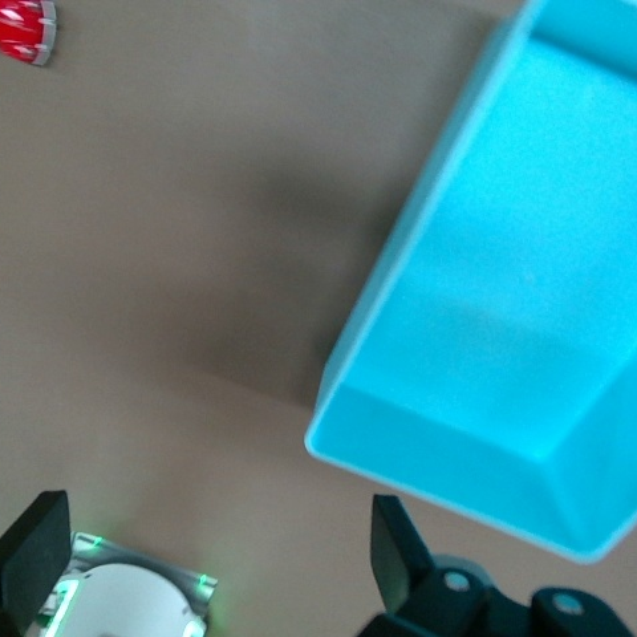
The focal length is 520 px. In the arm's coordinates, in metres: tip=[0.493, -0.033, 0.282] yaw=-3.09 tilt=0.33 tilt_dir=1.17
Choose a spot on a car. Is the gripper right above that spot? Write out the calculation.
Car: at (19, 27)
Going straight down, the gripper lands at: (292, 256)
Error right in the image ≈ -0.190 m
Error up in the image ≈ 0.168 m
Image right, in the arm's axes = (cos(yaw), sin(yaw)) = (cos(-3.09), sin(-3.09)) = (-0.999, -0.052)
Image up, in the arm's axes = (-sin(yaw), cos(yaw)) = (0.052, -0.999)
Move = error right × image right + error up × image up = -0.190 × (-0.999, -0.052) + 0.168 × (0.052, -0.999) = (0.199, -0.158) m
New position = tip + move = (0.493, -0.033) + (0.199, -0.158) = (0.692, -0.191) m
Distance to move = √(0.199² + (-0.158)²) = 0.254 m
Lined up (within 0.02 m)? 0.254 ≥ 0.02, so no
